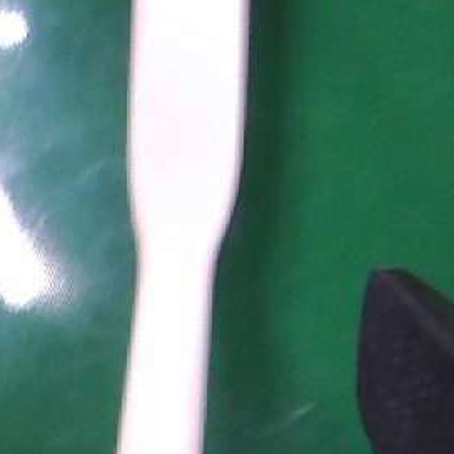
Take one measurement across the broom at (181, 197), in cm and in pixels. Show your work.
Real size ≈ 3.5 cm
Edge pixels: (129, 195), (234, 200)
Size in pixels = √((234 − 129)² + (200 − 195)²) = 105 px
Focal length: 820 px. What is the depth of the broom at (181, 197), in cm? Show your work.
Depth = focal length × real size ÷ size in pixels = 820 × 3.5 ÷ 105 = 27.3 cm
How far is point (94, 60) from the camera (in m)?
0.34
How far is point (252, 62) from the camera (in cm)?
33.3
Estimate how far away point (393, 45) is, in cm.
32.9
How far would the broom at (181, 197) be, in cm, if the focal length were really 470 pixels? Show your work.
Depth = focal length × real size ÷ size in pixels = 470 × 3.5 ÷ 105 = 15.7 cm
